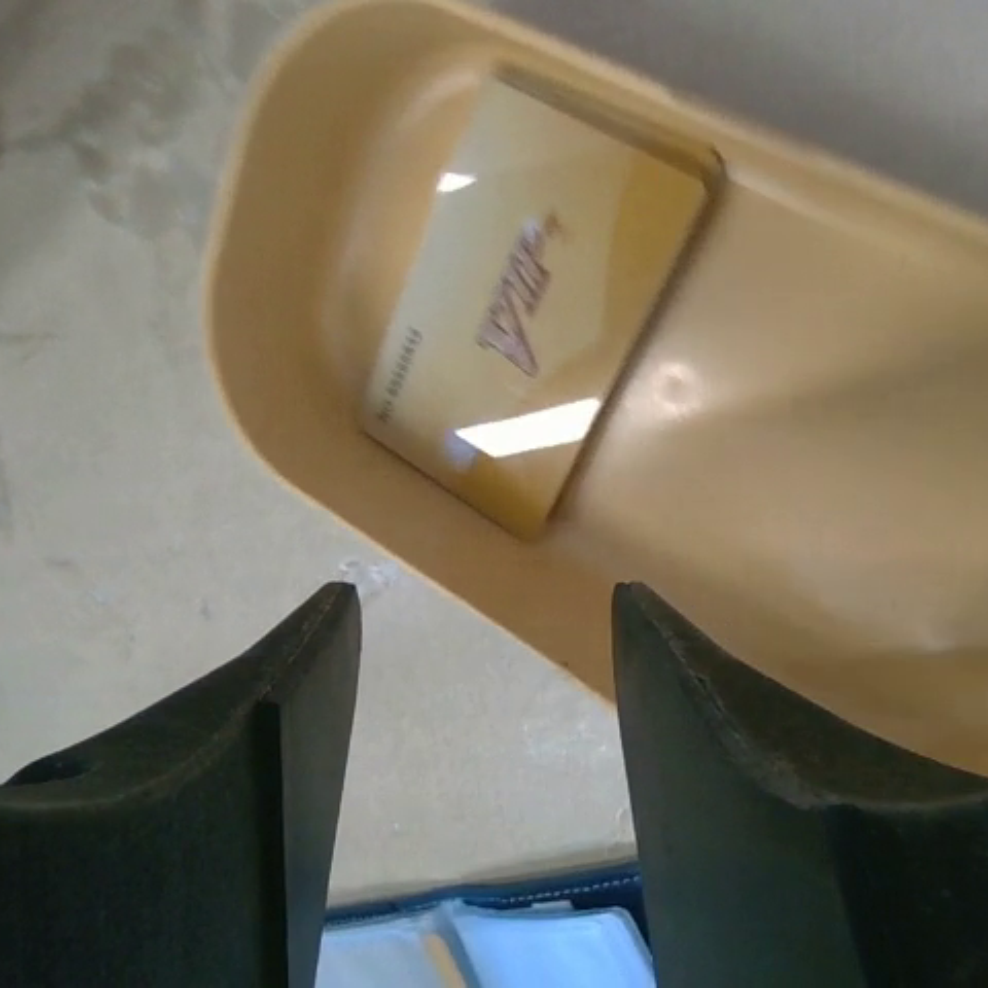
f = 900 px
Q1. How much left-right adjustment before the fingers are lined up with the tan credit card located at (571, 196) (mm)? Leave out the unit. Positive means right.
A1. 17

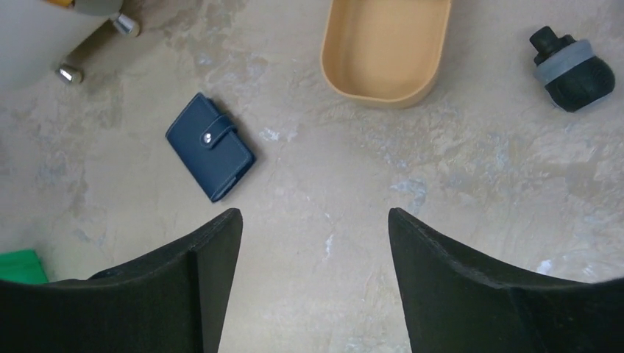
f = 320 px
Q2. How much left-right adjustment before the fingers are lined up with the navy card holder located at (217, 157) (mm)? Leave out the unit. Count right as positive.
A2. -109

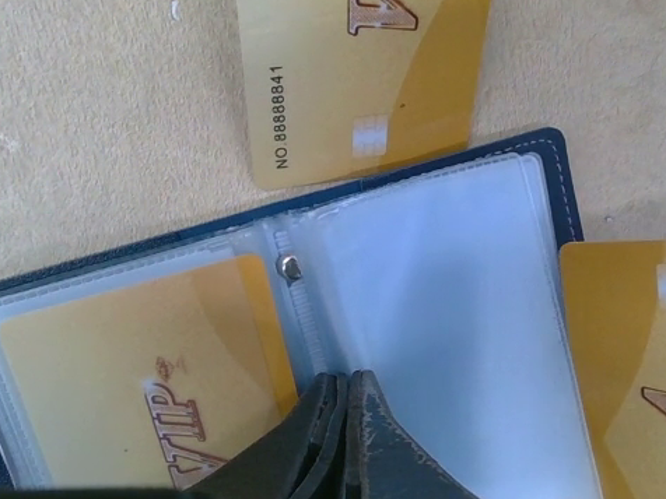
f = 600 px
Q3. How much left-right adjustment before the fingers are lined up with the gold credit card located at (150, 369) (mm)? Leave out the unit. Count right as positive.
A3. -42

